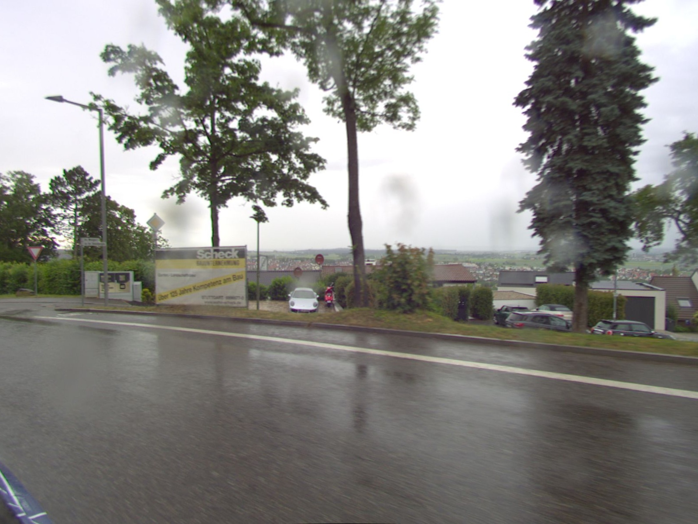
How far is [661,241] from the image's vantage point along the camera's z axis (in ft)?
58.2

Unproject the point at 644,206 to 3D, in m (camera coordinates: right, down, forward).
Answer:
(8.16, -1.48, 12.07)

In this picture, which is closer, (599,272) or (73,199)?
(599,272)

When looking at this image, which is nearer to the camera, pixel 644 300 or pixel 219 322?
pixel 219 322

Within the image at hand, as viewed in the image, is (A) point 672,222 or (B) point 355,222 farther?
(A) point 672,222

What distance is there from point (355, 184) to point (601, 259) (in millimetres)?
7142

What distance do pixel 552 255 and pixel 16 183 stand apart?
2714 inches

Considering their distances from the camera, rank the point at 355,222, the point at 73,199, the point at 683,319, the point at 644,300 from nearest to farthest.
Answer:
the point at 355,222 → the point at 644,300 → the point at 683,319 → the point at 73,199

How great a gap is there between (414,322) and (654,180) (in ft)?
41.7

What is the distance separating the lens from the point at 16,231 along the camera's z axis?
65531mm

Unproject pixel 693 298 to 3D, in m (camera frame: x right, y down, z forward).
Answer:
(31.91, 3.25, 40.43)

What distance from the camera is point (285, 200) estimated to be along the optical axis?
16.7 meters

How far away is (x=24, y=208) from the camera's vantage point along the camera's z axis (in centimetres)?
5854

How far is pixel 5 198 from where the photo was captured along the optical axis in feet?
208

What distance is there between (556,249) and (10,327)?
1506 cm

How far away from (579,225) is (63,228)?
7434cm

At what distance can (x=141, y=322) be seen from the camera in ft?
37.2

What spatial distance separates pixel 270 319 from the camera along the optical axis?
10.3 m

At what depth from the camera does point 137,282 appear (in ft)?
87.3

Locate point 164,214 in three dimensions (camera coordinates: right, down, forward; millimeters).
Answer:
(-6063, -1502, 14241)

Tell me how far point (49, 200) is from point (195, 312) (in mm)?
67048

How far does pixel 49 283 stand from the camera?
29847 millimetres

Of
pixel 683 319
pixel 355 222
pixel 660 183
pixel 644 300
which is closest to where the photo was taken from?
pixel 355 222
